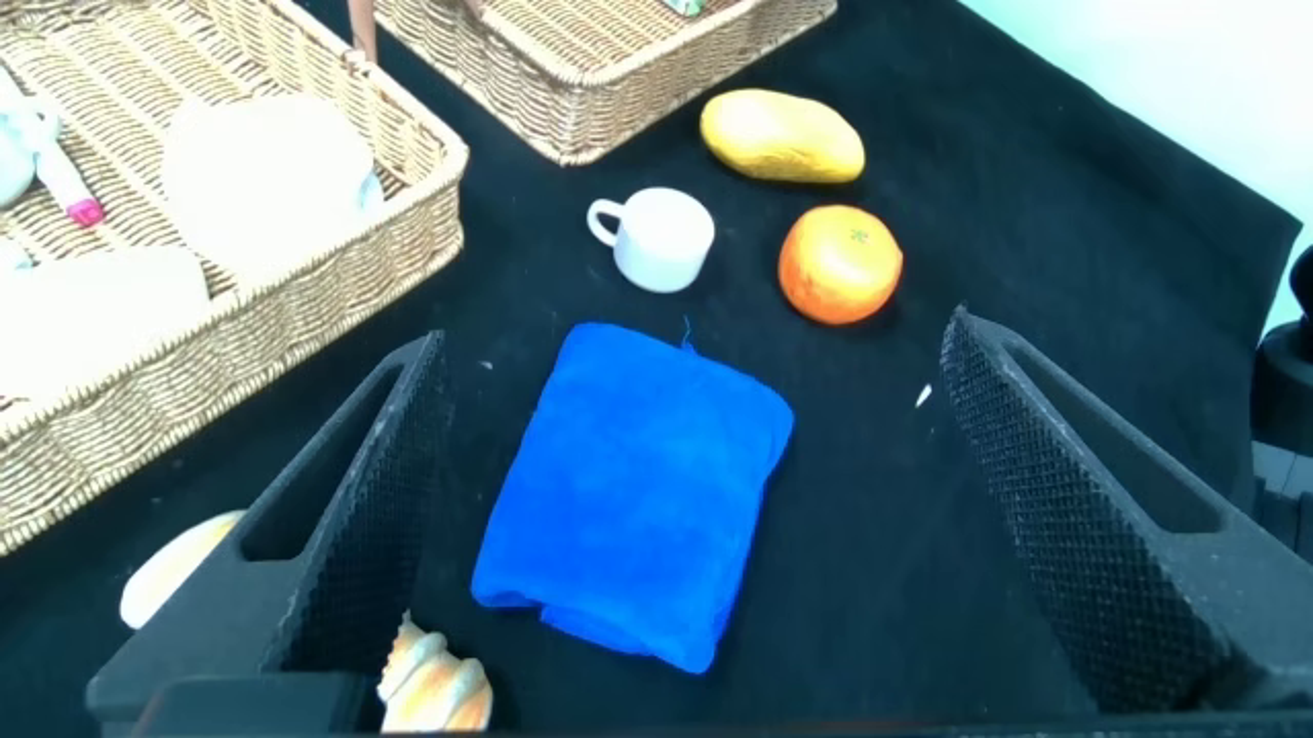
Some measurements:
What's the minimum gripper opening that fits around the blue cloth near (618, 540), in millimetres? 115
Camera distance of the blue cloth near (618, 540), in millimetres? 280
